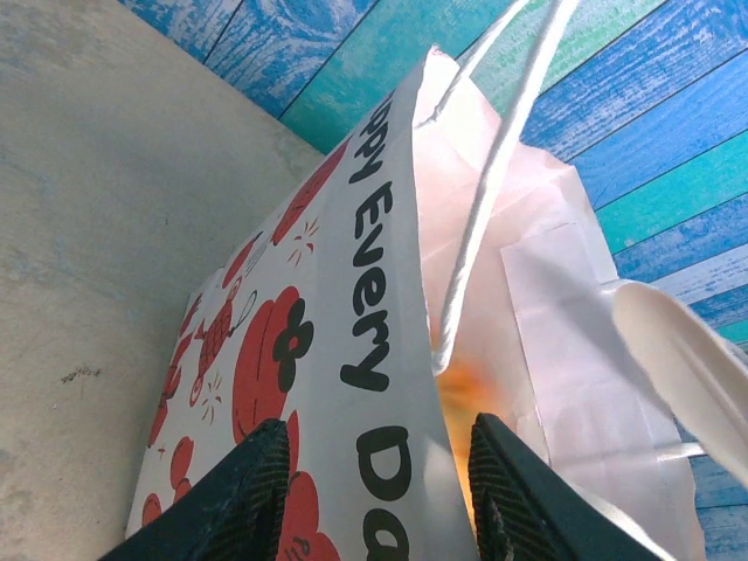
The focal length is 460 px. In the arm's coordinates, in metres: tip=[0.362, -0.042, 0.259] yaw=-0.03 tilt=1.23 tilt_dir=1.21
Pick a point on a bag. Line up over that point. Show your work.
Bag: pixel (305, 333)
Where the gripper would land: (74, 543)
Offset right in the image ≈ 0.006 m
Offset up in the image ≈ 0.045 m
Image right, in the arm's axes = (cos(yaw), sin(yaw)) = (cos(-0.03), sin(-0.03)) = (1.000, -0.030)
Image up, in the arm's axes = (-sin(yaw), cos(yaw)) = (0.030, 1.000)
Move = offset right × image right + offset up × image up = 0.006 × (1.000, -0.030) + 0.045 × (0.030, 1.000) = (0.007, 0.045) m
Target = tip + move = (0.362, -0.042) + (0.007, 0.045) = (0.369, 0.003) m
Length of the move = √(0.007² + 0.045²) = 0.046 m
Lined up to begin with (within 0.02 m)? 0.046 ≥ 0.02, so no
